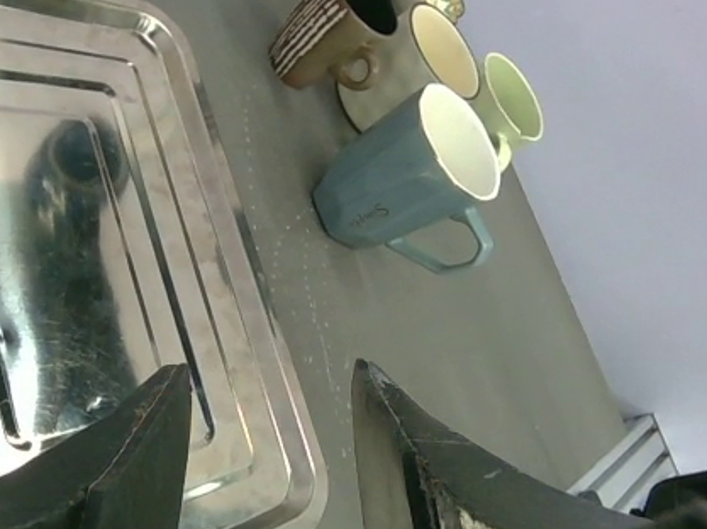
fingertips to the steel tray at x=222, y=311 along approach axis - 17cm
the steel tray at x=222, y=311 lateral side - left
